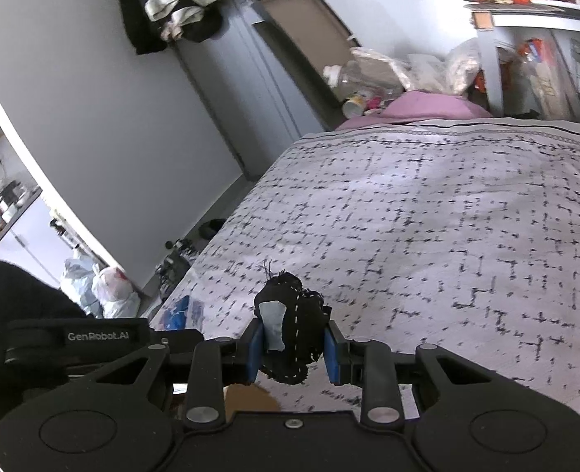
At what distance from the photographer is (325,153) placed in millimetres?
625

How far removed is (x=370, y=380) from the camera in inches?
2.70

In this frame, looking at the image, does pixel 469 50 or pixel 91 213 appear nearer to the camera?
pixel 469 50

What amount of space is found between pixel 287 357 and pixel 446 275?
25.1 centimetres

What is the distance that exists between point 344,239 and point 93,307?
1.392 m

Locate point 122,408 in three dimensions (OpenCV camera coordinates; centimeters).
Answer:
(-3.6, 3.6, 5.1)

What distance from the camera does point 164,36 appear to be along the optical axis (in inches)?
43.02

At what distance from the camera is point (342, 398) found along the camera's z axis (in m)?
0.265

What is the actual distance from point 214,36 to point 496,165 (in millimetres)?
1328

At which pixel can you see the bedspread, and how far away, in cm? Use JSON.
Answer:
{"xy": [429, 227], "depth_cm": 37.3}

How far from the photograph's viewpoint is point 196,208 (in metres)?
1.588

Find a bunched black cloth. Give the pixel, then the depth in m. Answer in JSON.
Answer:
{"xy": [297, 334], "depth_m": 0.118}

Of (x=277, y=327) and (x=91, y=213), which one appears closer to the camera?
(x=277, y=327)

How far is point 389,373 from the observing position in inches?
2.80

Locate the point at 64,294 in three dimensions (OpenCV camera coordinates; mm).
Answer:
(-817, 199, 881)

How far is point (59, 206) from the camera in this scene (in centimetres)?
110.8

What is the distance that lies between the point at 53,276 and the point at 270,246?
2.284m

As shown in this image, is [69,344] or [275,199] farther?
[275,199]

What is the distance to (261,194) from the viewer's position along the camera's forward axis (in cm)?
62.7
